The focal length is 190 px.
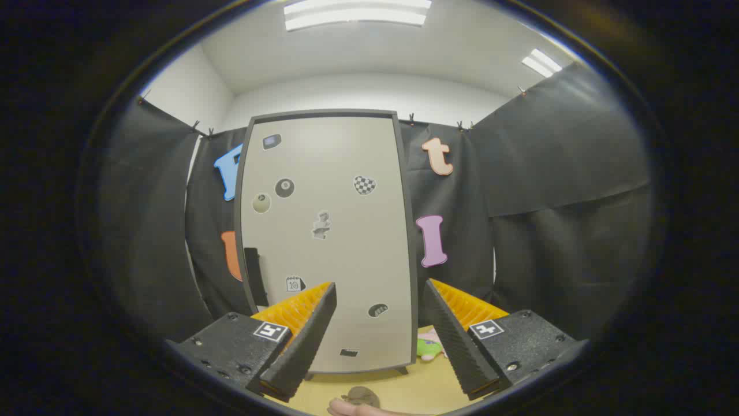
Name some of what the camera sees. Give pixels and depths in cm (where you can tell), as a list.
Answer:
- sticker-dotted door (346, 254): 38.4 cm
- tabletop (415, 387)

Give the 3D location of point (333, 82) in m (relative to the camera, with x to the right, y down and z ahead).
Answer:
(-0.458, -1.633, 1.564)

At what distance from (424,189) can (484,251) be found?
1.885 ft

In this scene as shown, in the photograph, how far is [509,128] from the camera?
25.08 inches

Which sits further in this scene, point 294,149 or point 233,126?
point 233,126

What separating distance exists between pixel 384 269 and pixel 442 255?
2.634 feet

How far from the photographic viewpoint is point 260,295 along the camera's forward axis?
318 mm

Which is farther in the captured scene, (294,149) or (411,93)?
(411,93)

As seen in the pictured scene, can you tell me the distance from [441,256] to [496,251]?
350mm

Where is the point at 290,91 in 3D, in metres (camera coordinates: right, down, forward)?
(-0.946, -1.514, 1.486)

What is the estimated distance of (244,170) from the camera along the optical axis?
0.351 meters

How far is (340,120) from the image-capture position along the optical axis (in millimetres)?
411

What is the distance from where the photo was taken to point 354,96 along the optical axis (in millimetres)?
1551

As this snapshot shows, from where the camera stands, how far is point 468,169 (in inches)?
38.70

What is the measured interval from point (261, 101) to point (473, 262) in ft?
8.513

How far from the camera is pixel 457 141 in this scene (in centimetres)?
104.8

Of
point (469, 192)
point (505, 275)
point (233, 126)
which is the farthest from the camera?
point (233, 126)

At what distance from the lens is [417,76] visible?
172.6 cm
